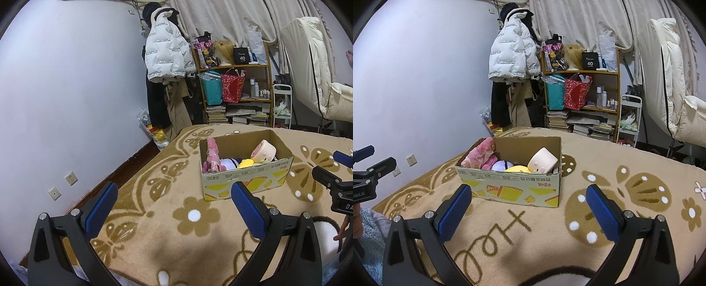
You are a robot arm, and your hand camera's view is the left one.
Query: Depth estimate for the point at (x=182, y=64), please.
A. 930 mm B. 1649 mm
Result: A. 930 mm
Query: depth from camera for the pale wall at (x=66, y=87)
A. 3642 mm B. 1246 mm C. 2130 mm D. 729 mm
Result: D. 729 mm
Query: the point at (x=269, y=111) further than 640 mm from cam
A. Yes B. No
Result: A. Yes
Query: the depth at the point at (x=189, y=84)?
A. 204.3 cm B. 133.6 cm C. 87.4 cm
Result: B. 133.6 cm
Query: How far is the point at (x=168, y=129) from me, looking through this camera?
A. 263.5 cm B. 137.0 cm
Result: B. 137.0 cm
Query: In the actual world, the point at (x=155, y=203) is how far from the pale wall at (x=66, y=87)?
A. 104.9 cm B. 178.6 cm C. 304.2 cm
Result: A. 104.9 cm
